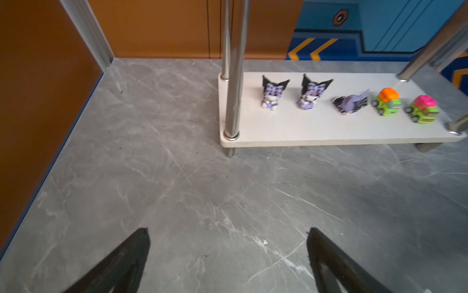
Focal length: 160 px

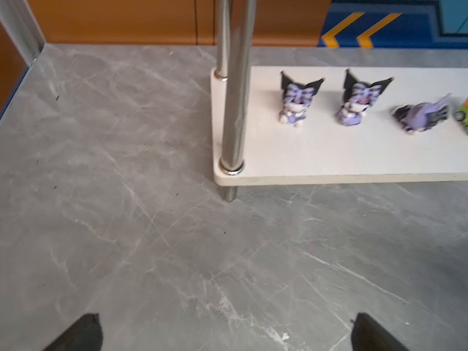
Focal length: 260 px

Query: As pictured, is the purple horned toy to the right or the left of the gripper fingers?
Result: Right
